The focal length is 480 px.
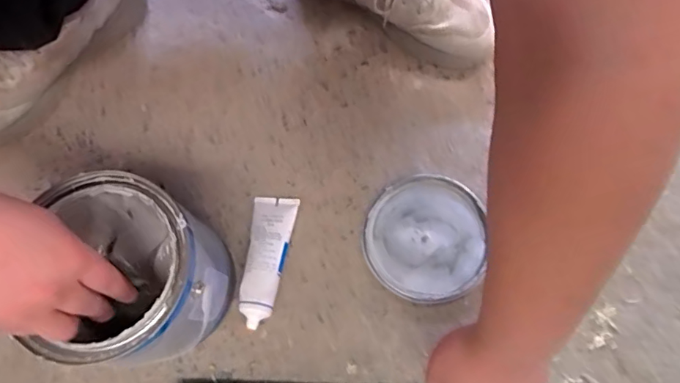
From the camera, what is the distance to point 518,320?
306 mm

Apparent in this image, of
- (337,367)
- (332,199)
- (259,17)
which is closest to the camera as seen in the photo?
(337,367)

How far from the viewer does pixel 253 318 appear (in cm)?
50.0

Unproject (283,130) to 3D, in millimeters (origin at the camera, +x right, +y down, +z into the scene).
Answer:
(-69, -74, 590)

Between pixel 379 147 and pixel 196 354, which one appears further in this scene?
pixel 379 147

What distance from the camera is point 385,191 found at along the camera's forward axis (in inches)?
22.18

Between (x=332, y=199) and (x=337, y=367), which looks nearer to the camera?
(x=337, y=367)

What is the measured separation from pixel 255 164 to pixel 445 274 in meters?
0.255

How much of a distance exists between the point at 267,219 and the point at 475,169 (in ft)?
0.825

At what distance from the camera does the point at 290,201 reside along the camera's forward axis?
558 mm

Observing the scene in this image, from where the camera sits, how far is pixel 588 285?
243 millimetres

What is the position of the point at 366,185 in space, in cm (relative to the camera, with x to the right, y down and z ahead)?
(3.2, -0.7, 56.9)

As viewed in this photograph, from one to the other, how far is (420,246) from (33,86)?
1.603ft

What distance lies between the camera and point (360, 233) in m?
0.552

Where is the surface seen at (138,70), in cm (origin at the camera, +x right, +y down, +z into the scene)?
(-26.0, -15.6, 61.7)

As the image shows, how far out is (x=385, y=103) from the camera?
0.598 metres

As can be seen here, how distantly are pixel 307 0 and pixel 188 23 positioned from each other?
0.159 meters

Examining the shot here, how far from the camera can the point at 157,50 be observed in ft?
2.052

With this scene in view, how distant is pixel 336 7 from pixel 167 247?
380mm

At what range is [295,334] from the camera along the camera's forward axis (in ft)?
1.719

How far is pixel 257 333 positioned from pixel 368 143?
25.4cm

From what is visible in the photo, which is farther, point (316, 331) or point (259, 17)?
point (259, 17)

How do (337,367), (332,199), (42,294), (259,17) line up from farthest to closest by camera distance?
(259,17) → (332,199) → (337,367) → (42,294)
